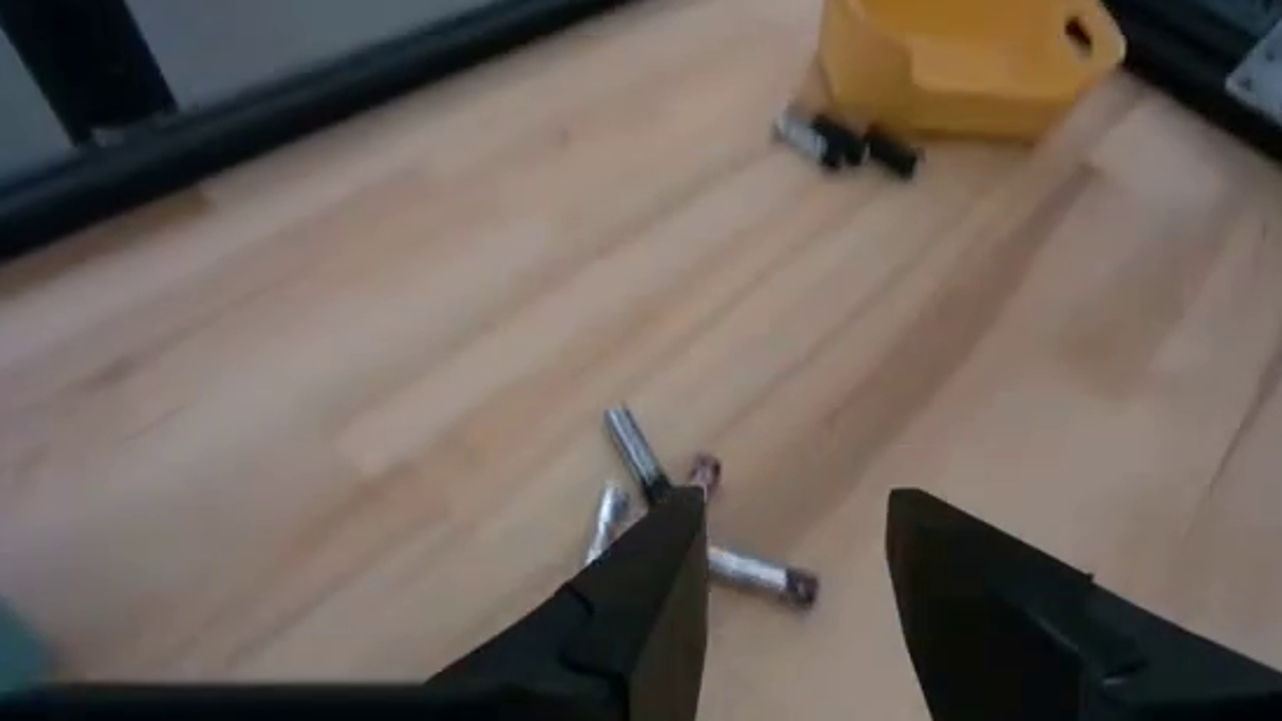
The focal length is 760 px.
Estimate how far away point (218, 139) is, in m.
0.30
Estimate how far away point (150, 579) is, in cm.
22.6
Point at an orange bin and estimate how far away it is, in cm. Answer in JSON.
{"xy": [969, 43], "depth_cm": 46.4}
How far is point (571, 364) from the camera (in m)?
0.29
